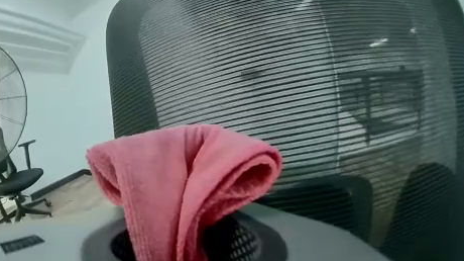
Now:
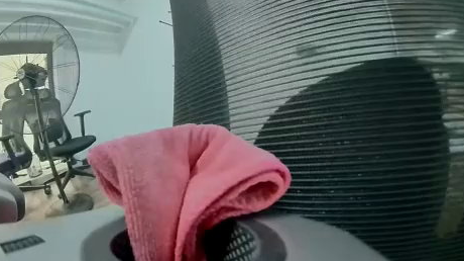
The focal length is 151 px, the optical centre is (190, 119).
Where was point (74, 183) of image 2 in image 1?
[25, 223]
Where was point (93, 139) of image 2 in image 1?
[40, 172]
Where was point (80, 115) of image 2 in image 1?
[24, 146]
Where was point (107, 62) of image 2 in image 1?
[53, 84]
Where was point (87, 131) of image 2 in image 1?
[32, 163]
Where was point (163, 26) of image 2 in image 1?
hidden
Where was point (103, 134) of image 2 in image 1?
[50, 164]
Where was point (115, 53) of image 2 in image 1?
[62, 73]
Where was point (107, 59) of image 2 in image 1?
[53, 80]
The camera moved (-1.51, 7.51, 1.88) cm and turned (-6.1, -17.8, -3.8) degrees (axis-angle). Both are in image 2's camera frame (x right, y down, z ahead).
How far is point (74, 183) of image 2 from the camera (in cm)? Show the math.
In image 1: (25, 223)
Lens distortion: too large to triangulate
Depth by eye ≈ 130.1 cm
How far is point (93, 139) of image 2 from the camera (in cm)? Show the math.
In image 1: (40, 172)
Lens distortion: too large to triangulate
Depth by eye ≈ 143.4 cm
